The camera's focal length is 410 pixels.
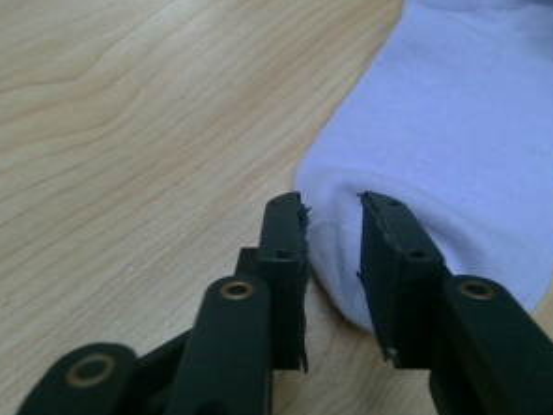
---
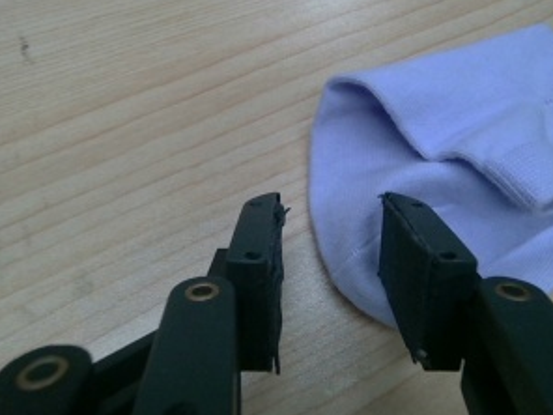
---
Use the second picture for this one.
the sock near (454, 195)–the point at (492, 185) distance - 0.9 centimetres.
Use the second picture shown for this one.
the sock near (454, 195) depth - 10.1 centimetres.
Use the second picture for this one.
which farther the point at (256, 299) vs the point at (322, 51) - The point at (322, 51).
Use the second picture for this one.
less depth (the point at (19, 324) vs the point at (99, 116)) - The point at (19, 324).
